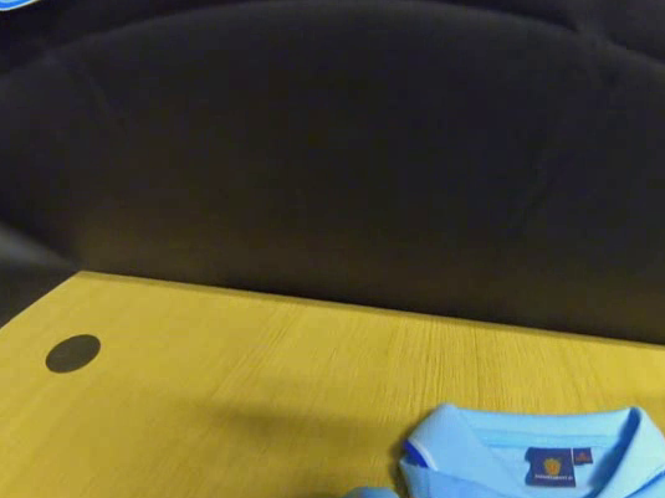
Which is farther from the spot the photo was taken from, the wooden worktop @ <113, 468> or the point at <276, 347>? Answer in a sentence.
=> The point at <276, 347> is the more distant one.
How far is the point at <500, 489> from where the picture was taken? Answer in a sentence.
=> That's 0.154 m.
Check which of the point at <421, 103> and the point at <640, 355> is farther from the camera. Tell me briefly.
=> The point at <640, 355>.
